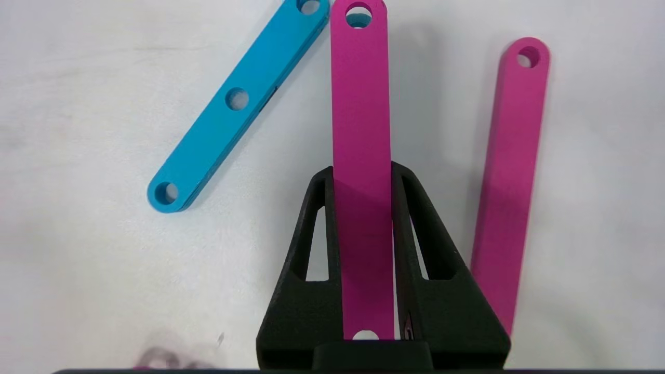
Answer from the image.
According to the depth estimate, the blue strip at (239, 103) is 15 cm from the camera.
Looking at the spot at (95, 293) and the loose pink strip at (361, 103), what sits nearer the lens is the loose pink strip at (361, 103).
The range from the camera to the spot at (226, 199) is 15 cm.
